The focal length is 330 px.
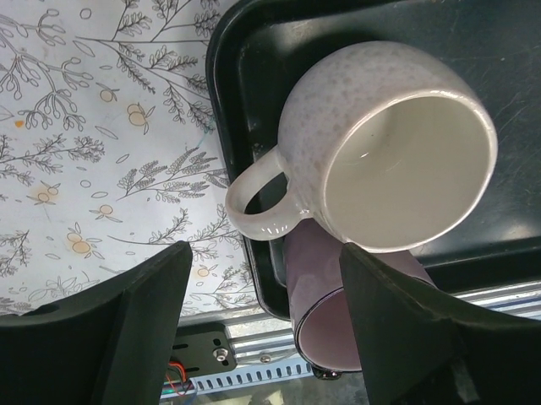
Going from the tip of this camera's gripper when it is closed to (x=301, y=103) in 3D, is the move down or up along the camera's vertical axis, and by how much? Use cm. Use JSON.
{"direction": "up", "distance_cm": 6.6}

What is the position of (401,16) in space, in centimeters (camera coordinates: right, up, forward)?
(7.2, 10.6, 18.1)

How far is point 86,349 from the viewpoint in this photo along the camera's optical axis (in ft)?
0.21

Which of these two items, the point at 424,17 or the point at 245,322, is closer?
the point at 424,17

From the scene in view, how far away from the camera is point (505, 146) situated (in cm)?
23.3

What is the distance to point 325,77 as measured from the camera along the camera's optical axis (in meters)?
0.14

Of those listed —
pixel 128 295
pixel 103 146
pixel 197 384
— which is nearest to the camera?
pixel 128 295

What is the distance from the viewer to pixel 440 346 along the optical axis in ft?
0.20

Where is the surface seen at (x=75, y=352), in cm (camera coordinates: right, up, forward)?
(-3.7, -2.8, 6.1)

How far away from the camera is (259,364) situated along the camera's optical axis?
13.77 inches

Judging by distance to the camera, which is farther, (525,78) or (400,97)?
(525,78)

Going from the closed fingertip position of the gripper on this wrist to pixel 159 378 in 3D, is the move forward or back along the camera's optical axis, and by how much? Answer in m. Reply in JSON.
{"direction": "back", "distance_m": 0.041}

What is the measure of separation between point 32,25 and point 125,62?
4.6cm

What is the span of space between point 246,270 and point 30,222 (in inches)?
6.35

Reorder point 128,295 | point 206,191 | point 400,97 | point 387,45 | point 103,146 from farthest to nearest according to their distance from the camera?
point 206,191 > point 103,146 > point 387,45 > point 400,97 > point 128,295

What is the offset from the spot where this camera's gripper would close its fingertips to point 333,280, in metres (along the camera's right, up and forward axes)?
(0.037, -0.022, 0.032)

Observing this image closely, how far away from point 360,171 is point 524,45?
125mm

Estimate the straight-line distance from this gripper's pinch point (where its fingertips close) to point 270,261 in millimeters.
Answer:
122

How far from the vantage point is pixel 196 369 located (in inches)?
13.13

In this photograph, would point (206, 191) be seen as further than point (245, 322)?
No

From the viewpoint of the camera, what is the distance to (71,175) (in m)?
0.21

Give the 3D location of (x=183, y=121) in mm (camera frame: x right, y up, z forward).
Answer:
(-55, 53, 202)

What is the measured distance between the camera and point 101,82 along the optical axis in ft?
0.61

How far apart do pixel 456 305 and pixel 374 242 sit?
8.2cm

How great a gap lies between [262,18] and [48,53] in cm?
11.7

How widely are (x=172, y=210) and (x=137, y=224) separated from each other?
0.03 meters

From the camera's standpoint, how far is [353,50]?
0.492 feet
